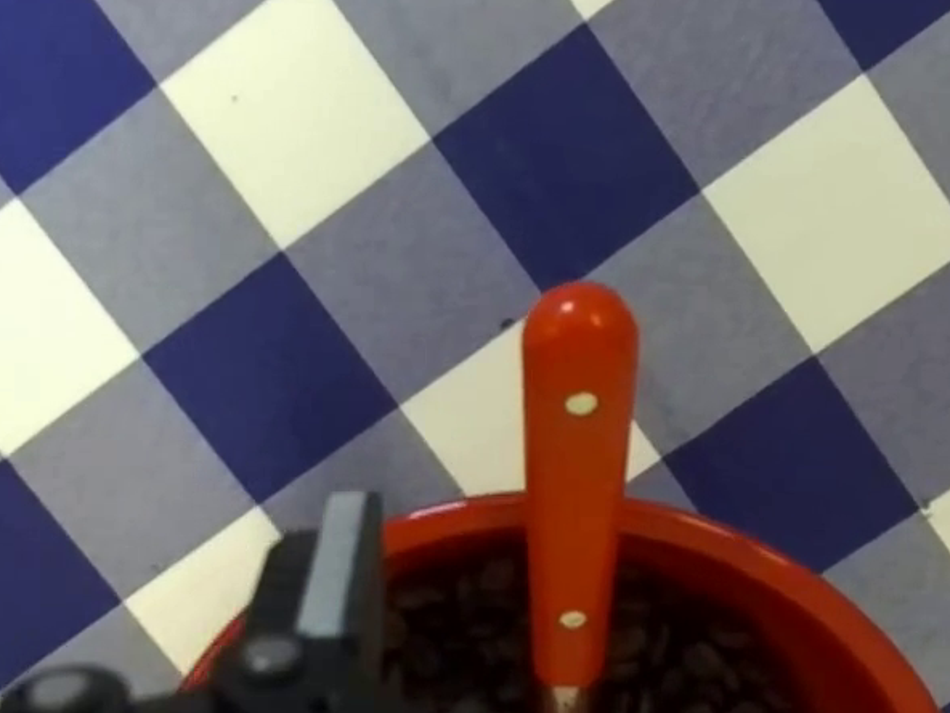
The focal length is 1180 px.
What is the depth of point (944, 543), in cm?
26.4
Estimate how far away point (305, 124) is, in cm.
25.2
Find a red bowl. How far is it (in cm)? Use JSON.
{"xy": [865, 700], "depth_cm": 22.2}
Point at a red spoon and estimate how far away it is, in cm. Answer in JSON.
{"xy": [580, 342], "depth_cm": 17.0}
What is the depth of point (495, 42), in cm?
24.6
